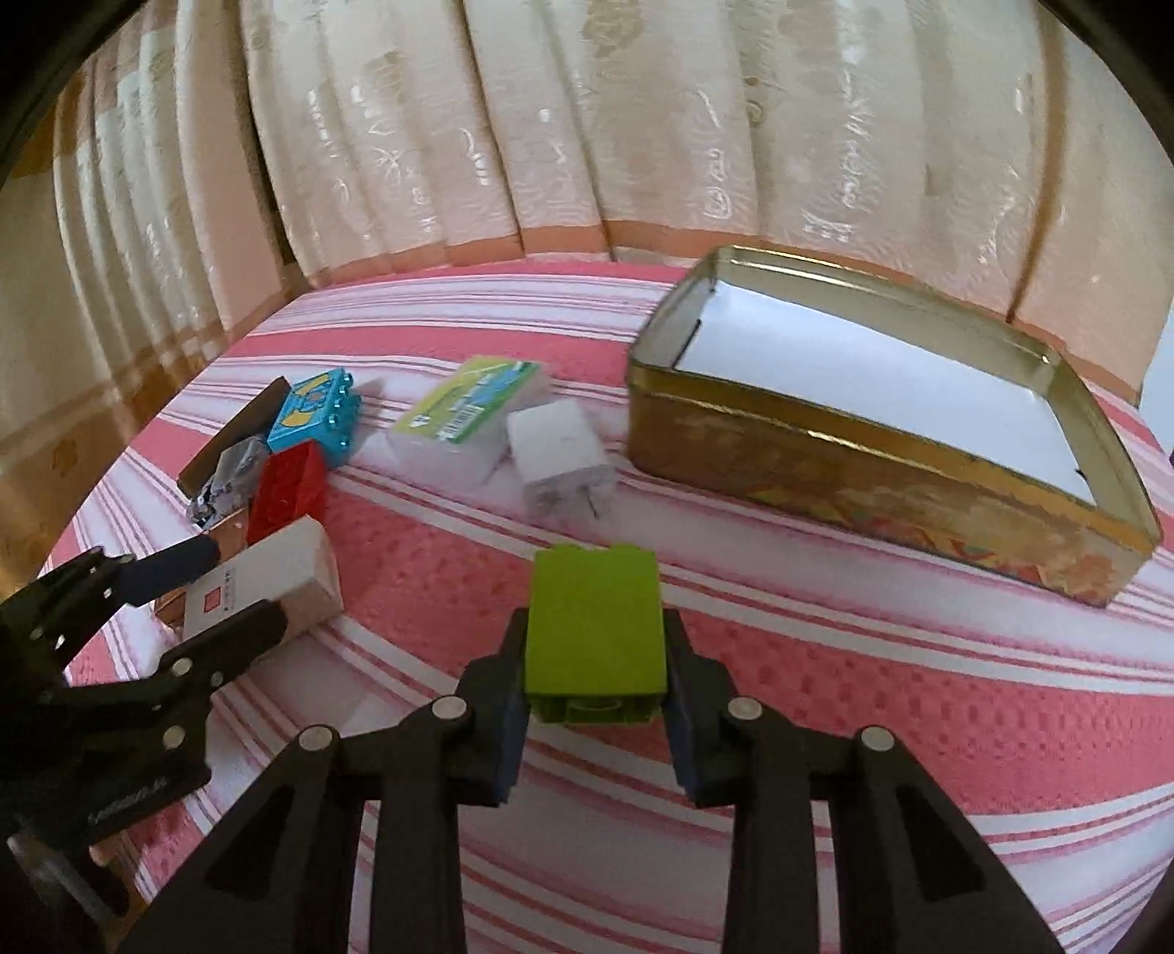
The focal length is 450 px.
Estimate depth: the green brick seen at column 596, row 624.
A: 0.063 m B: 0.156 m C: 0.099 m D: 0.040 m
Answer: C
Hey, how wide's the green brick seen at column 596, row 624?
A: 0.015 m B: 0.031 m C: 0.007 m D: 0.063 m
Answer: B
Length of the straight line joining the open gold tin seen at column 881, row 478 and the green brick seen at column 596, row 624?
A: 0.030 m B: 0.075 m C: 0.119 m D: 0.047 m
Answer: C
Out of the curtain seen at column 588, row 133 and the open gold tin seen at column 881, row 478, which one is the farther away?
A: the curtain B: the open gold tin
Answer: A
